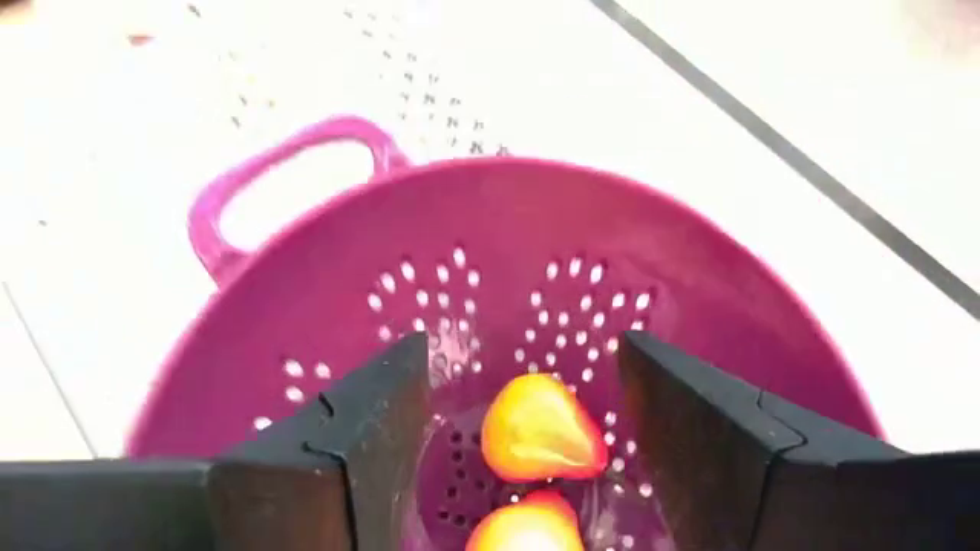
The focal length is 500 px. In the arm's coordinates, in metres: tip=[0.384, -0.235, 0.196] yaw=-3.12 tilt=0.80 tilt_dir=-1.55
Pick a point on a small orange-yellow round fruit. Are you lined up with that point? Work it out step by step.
Small orange-yellow round fruit: at (542, 443)
Spot straight below the gripper: (523, 397)
Offset right in the picture ≈ 0.005 m
Offset up in the picture ≈ -0.013 m
Picture right, in the arm's axes = (cos(yaw), sin(yaw)) = (cos(-3.12), sin(-3.12)) = (-1.000, -0.022)
Picture up, in the arm's axes = (-sin(yaw), cos(yaw)) = (0.022, -1.000)
Move = offset right * picture right + offset up * picture up = 0.005 * (-1.000, -0.022) + (-0.013) * (0.022, -1.000) = (-0.005, 0.013) m
New position = tip + move = (0.384, -0.235) + (-0.005, 0.013) = (0.379, -0.222) m
Length of the move = sqrt((-0.005)^2 + 0.013^2) = 0.014 m
Lined up (within 0.02 m)? 0.014 < 0.02, so yes
